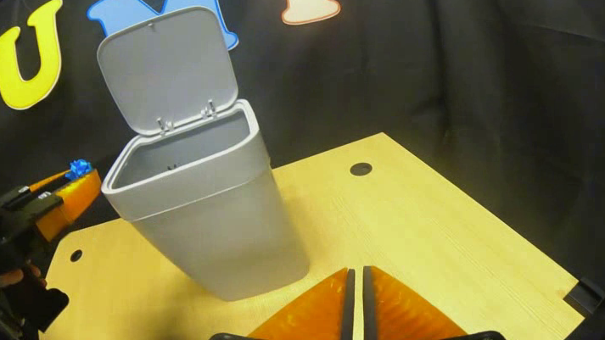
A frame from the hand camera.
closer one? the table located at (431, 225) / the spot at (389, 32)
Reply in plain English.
In this photo, of the table located at (431, 225) and the spot at (389, 32), the one closer to the camera is the table located at (431, 225).
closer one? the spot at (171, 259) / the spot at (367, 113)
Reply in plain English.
In this photo, of the spot at (171, 259) and the spot at (367, 113), the one closer to the camera is the spot at (171, 259).
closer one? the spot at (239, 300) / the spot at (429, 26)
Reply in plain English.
In this photo, of the spot at (239, 300) and the spot at (429, 26), the one closer to the camera is the spot at (239, 300).
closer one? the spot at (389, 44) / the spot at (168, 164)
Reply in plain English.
In this photo, of the spot at (389, 44) and the spot at (168, 164), the one closer to the camera is the spot at (168, 164).
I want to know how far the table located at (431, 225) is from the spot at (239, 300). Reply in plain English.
A straight line from the table located at (431, 225) to the spot at (239, 300) would be 0.386 metres long.
